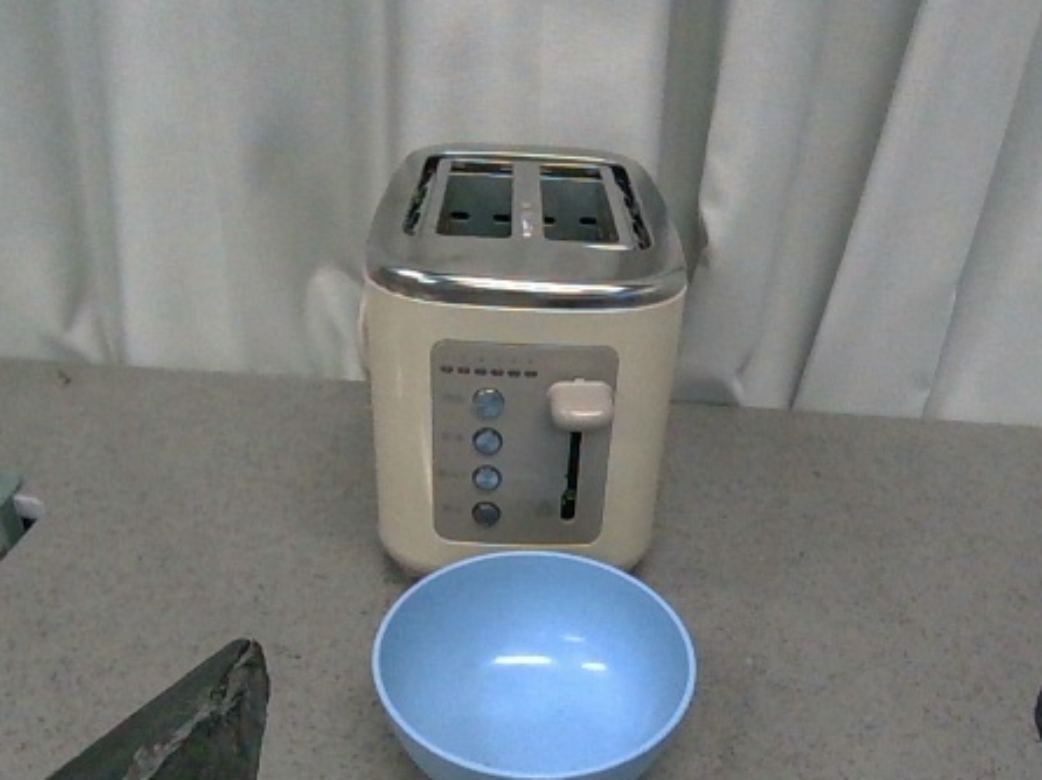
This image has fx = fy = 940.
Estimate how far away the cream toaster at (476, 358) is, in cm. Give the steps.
True size ≈ 14.4 cm
Edges: (367, 358), (674, 358)
Size in the image = 674 - 367 = 307 px
Depth = focal length × true size / size in the image = 940 × 14.4 / 307 = 44.1 cm
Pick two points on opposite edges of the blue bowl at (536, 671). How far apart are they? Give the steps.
True size ≈ 13.0 cm
Edges: (377, 683), (692, 683)
Size in the image = 692 - 377 = 315 px
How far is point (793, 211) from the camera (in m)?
0.638
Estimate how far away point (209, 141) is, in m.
0.626
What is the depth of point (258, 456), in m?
0.625
